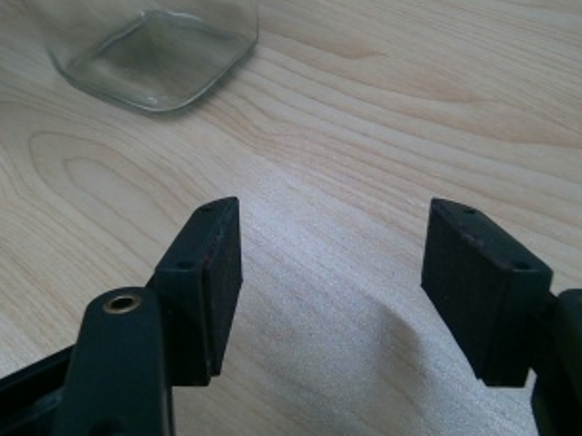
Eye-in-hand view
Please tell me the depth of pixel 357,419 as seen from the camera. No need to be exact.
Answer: approx. 100 millimeters
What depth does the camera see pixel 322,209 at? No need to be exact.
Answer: approx. 138 millimeters
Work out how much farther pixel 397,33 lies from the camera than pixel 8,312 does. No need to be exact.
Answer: approx. 86 millimeters
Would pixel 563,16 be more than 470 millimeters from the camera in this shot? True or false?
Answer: false
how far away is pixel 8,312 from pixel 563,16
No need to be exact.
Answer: approx. 277 millimeters
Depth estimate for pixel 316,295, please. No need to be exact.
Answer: approx. 119 millimeters
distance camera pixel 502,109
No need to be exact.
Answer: approx. 169 millimeters
